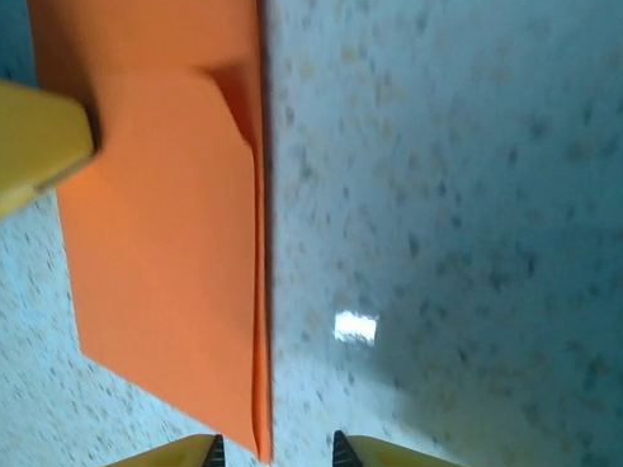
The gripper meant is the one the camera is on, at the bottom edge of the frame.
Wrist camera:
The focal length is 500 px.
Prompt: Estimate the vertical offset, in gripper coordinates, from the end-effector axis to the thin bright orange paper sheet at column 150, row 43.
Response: Up: 0.069 m

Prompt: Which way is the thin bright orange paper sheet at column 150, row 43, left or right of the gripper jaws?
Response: Left

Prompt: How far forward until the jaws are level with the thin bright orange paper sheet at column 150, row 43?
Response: ~0.061 m

